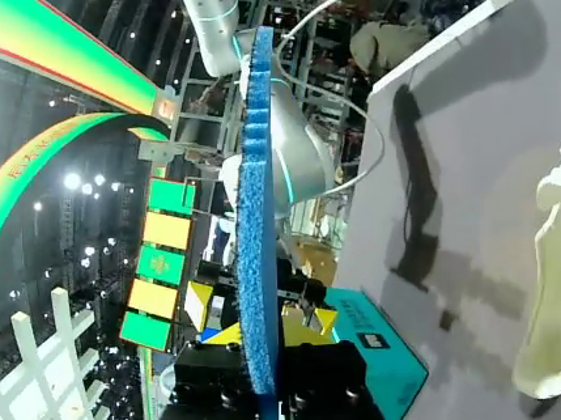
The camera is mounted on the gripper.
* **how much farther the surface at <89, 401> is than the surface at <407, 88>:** 394 centimetres
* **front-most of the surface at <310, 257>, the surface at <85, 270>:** the surface at <310, 257>
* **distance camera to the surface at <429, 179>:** 49 centimetres
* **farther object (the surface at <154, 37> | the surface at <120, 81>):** the surface at <154, 37>
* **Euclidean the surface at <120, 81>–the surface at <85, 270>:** 442 centimetres
